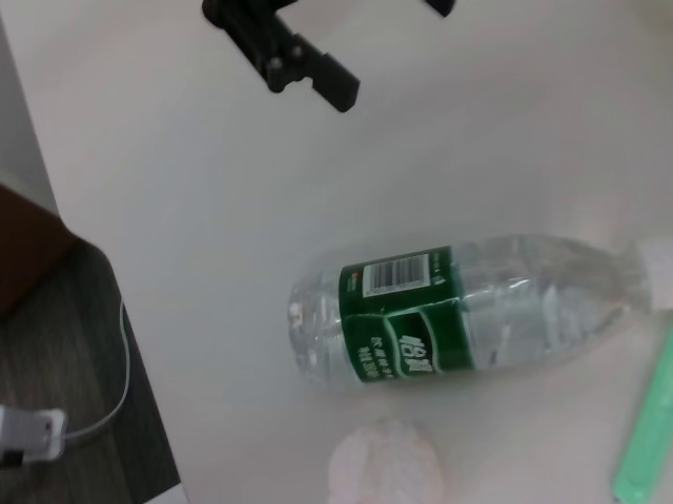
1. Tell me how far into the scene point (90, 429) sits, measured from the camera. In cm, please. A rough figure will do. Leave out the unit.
107
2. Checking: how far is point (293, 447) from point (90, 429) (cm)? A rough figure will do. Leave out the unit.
85
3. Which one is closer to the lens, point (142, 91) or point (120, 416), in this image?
point (142, 91)
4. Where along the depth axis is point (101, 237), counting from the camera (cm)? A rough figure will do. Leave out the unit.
44
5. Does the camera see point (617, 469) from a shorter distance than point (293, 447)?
yes
